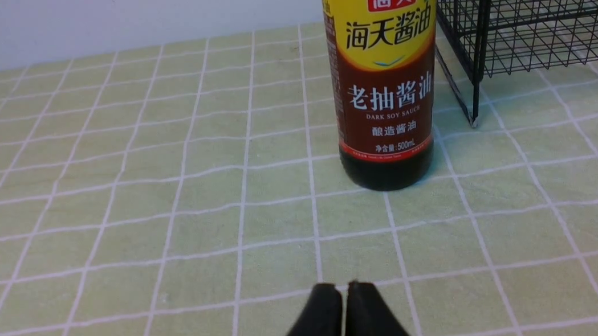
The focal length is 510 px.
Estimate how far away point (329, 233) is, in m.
0.320
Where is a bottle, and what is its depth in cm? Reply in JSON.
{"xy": [379, 11], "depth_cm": 25.6}
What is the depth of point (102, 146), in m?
0.421
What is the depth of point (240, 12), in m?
0.540
